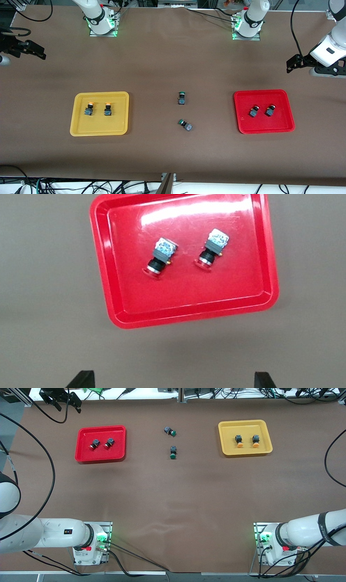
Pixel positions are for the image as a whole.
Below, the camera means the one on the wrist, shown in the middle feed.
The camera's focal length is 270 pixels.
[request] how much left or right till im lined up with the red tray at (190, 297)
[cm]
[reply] From here, 0.6 cm to the right.
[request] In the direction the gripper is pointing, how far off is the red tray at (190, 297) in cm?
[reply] Around 38.1 cm to go.
